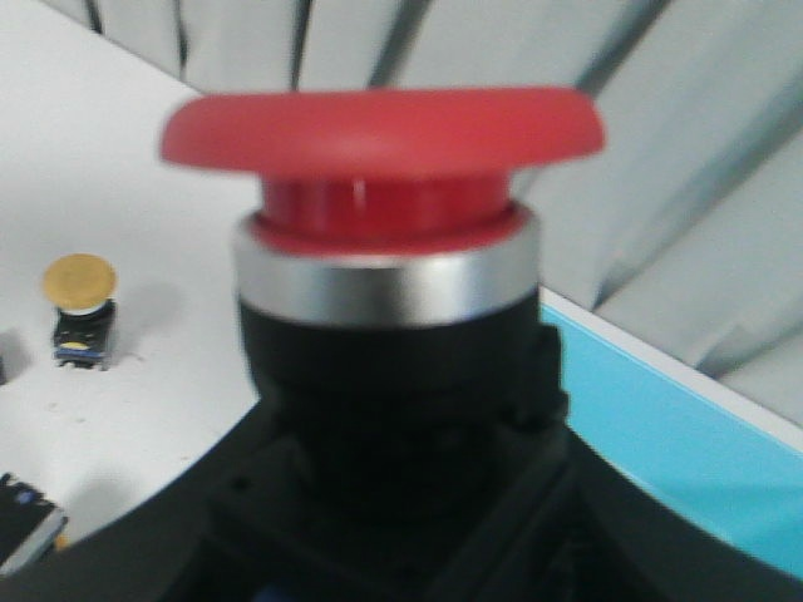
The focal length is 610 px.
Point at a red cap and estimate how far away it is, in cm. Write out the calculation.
Position in the image: (378, 168)
Edges: (381, 90), (385, 248)
Apparent size = √((385 - 381)² + (248 - 90)²) = 158 px
True size ≈ 1.6 cm
Depth = focal length × true size / apparent size = 610 × 1.6 / 158 = 6.2 cm
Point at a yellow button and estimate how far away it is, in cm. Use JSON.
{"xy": [79, 281], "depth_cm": 34.6}
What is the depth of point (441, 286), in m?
0.065
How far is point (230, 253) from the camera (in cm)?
48.4
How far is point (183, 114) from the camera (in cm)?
6.5
